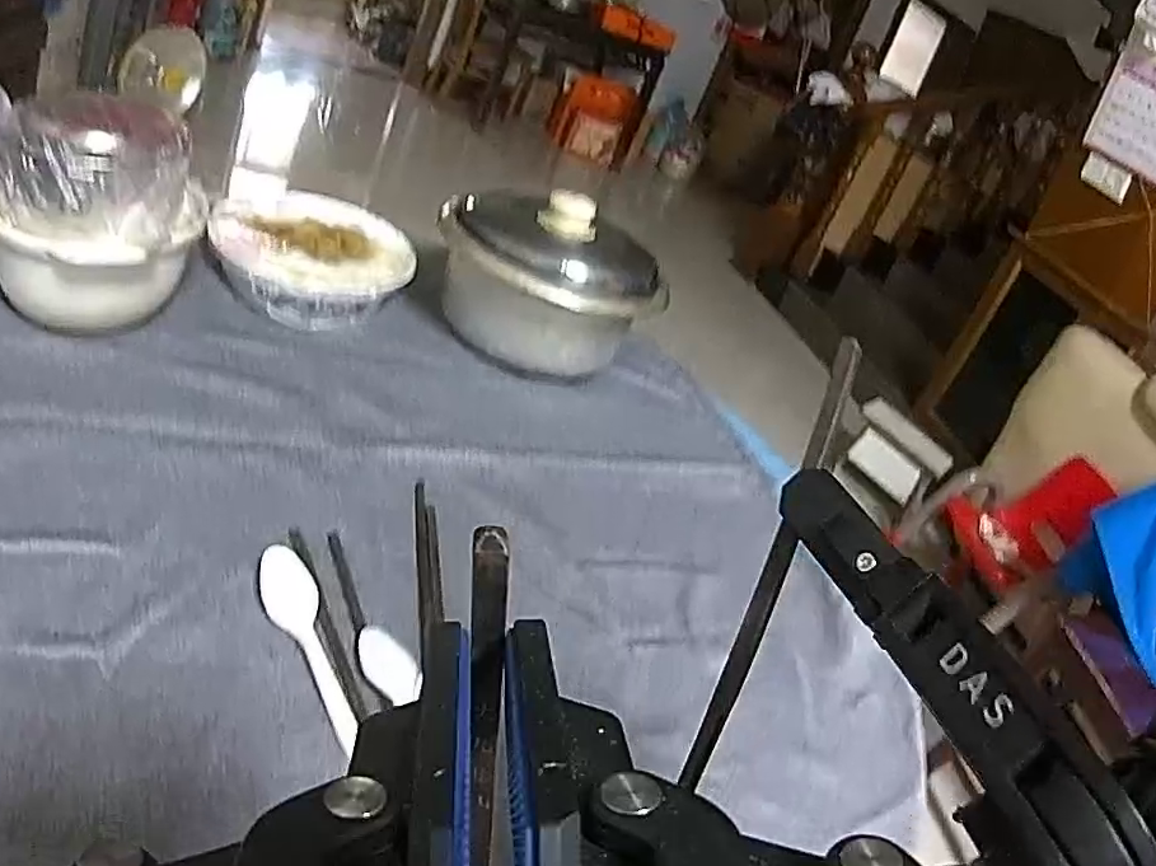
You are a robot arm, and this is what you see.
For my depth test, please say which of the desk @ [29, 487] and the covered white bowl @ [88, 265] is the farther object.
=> The covered white bowl.
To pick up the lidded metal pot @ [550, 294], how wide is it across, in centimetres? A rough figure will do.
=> 20 centimetres.
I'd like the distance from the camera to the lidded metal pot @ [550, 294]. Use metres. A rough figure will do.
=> 0.61 metres.
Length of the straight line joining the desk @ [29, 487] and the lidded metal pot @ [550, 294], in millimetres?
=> 408 millimetres.
